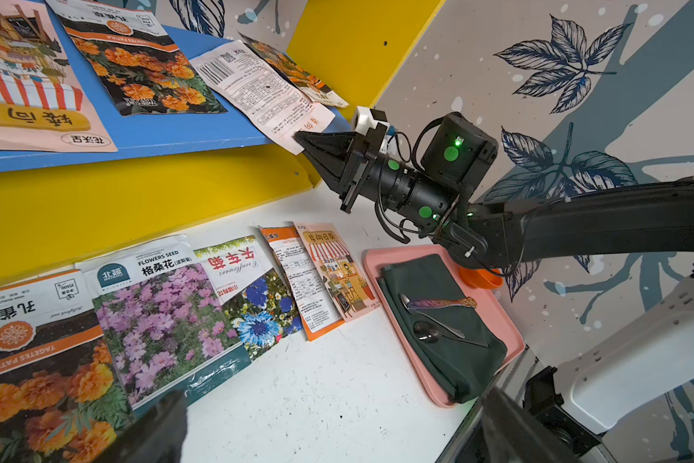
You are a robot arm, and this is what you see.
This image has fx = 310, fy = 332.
**Is the black bar code at (218, 72) positioned to the left or right of the gripper in this frame?**
left

**wrist camera: gripper needs up or down to point at the black bar code at (218, 72)?**
up

**how much further does the gripper need to advance to be level with the black bar code at (218, 72)**
37.5 centimeters

